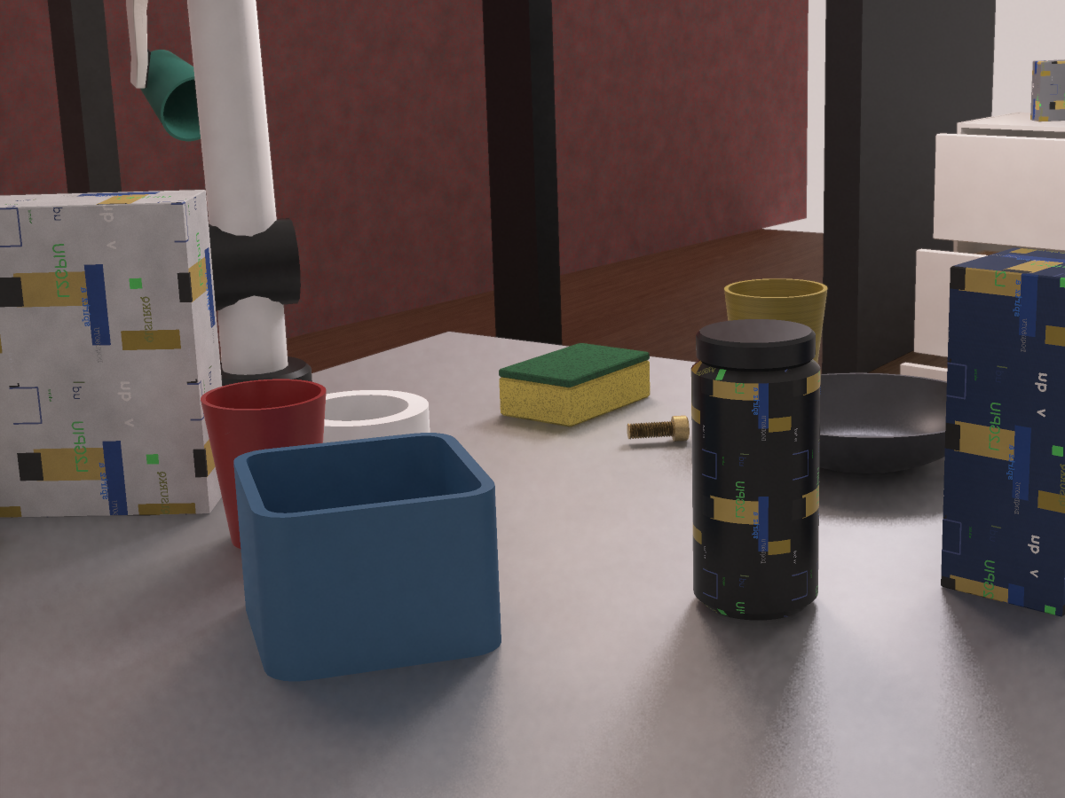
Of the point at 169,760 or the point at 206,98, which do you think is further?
the point at 206,98

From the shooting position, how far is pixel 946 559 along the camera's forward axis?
2.965ft

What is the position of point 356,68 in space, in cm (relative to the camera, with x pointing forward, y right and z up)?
(454.2, -48.4, 90.8)

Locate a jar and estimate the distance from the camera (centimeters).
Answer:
(755,468), 84.6 centimeters

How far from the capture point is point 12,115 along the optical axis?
3.81 m

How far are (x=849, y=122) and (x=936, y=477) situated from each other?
273.3 cm

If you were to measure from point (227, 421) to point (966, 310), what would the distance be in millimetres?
426

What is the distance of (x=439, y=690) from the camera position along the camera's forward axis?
2.630ft

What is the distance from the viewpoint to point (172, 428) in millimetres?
1064

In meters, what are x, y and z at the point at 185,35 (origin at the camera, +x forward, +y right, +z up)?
(4.120, -0.866, 0.906)

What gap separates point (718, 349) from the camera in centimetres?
84.2

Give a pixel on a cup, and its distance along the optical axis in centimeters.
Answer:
(179, 101), 180.1 centimeters

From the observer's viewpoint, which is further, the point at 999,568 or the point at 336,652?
the point at 999,568

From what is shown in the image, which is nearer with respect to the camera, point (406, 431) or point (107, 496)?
point (107, 496)

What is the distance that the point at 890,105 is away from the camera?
3816 millimetres

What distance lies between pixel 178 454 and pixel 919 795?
0.56 m

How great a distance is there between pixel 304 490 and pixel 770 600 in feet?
0.86

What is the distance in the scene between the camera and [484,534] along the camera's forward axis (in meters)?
0.83

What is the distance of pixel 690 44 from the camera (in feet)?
18.38
